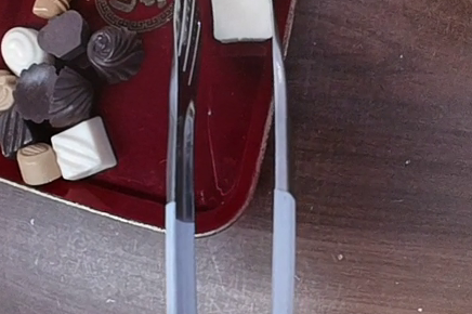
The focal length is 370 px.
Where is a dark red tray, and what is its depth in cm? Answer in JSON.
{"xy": [144, 148], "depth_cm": 18.4}
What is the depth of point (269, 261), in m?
0.18
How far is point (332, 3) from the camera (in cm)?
17.7
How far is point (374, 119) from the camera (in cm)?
17.6
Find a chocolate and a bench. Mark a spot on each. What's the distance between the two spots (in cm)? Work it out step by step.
Chocolate: at (113, 52), depth ≈ 16.6 cm
Bench: at (393, 217), depth ≈ 17.6 cm
Difference in the image plane ≈ 16.3 cm
Depth difference = 17.6 - 16.6 = 1.0 cm
Straight-line distance = sqrt(difference in the image plane^2 + depth difference^2) = sqrt(16.3^2 + 1.0^2) = 16.3 cm
